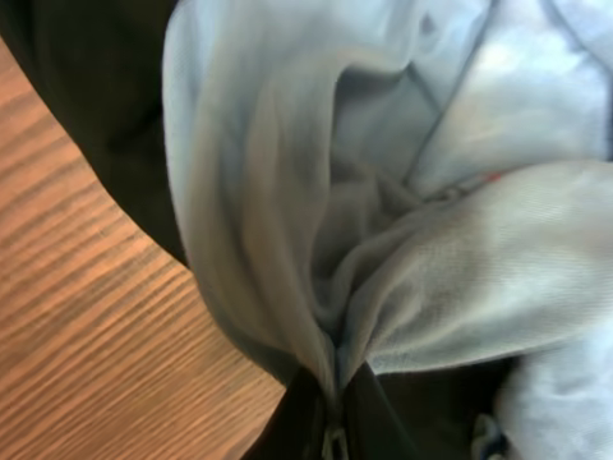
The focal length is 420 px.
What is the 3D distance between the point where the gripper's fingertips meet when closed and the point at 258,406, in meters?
0.102

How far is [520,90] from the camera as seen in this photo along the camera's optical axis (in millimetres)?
148

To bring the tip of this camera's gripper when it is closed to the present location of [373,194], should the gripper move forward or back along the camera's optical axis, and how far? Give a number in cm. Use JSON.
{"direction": "forward", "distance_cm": 5.6}

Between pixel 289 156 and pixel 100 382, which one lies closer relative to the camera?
pixel 289 156

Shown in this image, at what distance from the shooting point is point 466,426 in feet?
0.594

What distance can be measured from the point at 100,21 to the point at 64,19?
0.033ft

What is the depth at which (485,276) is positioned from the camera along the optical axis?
0.139 metres

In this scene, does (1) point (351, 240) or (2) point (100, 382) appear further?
(2) point (100, 382)

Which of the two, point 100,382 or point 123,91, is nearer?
point 123,91

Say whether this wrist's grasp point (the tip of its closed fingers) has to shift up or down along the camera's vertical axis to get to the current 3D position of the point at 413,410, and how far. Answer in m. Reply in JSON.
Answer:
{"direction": "down", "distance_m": 0.045}

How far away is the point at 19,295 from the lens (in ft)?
0.531

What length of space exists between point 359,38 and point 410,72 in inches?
0.88

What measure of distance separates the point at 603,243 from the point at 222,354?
152 millimetres

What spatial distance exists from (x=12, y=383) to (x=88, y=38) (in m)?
0.134

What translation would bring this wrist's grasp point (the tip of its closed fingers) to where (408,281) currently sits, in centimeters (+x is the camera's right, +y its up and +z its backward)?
(2.8, 1.7, -4.3)

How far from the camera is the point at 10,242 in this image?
0.157 metres

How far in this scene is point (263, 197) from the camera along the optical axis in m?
0.135

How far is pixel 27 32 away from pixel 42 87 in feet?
0.052

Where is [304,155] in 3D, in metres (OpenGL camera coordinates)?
(0.000, 0.025, -0.140)

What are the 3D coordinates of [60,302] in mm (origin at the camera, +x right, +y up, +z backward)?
(-93, -28, -164)

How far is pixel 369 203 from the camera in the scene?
0.150 meters

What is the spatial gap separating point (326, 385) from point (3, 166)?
140 millimetres

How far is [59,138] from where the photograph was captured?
0.150 metres

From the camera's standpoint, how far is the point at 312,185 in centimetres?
14.2

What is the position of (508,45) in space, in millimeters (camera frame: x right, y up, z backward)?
(73, 67, -144)
